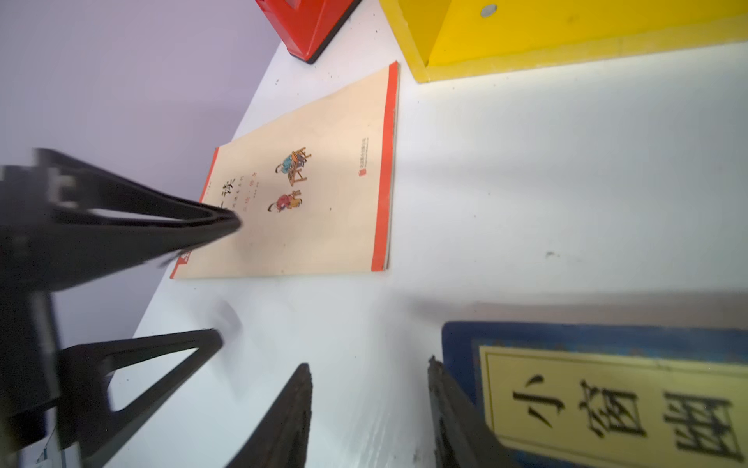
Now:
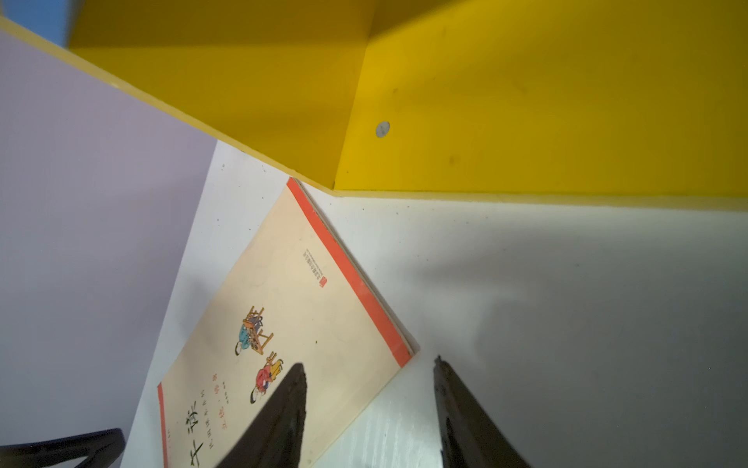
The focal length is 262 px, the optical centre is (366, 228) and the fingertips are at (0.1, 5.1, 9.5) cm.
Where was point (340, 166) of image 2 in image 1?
[435, 47]
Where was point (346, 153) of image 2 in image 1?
[444, 36]
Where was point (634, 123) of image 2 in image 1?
out of view
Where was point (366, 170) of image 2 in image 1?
[467, 45]
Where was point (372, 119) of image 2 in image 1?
[476, 4]
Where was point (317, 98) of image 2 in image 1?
out of view
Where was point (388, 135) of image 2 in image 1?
[494, 15]
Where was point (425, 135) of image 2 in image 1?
[538, 8]
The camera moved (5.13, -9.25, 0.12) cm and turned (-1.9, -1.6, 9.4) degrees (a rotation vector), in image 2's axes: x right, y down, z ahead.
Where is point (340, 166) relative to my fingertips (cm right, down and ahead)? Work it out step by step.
Match in image 1: (435, 47)
Lens distortion: small
With the camera's turn undone = (435, 47) rotated by (1.9, 1.6, -9.4) degrees = (412, 23)
Shift in y = 23 - 166 = -143 px
Pixels from centre = 23 - 228 = -205 px
Depth = (focal length * move down - pixels from centre * move ahead) / shift = (262 * (-9.25) - (-205) * 0.12) / (-143) = (-2423.5 - (-24.6)) / (-143) = -2398.9 / (-143) = 16.8 cm
Right of the camera: about -1.7 cm
Down from the camera: about -3.7 cm
Offset = (right, down, depth) - fingertips = (-1.7, -3.7, 16.8) - (0.1, 5.1, 9.5) = (-1.8, -8.8, 7.3) cm
Between the fingers? no
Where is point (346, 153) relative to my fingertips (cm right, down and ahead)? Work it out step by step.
Match in image 1: (444, 36)
Lens distortion: small
With the camera's turn undone = (444, 36) rotated by (1.9, 1.6, -9.4) degrees = (420, 10)
Shift in y = 10 - 153 = -143 px
Pixels from centre = 10 - 228 = -218 px
Depth = (focal length * move down - pixels from centre * move ahead) / shift = (262 * (-9.25) - (-218) * 0.12) / (-143) = (-2423.5 - (-26.16)) / (-143) = -2397.34 / (-143) = 16.8 cm
Right of the camera: about -1.3 cm
Down from the camera: about -4.4 cm
Offset = (right, down, depth) - fingertips = (-1.3, -4.4, 16.8) - (0.1, 5.1, 9.5) = (-1.4, -9.5, 7.3) cm
Between the fingers? no
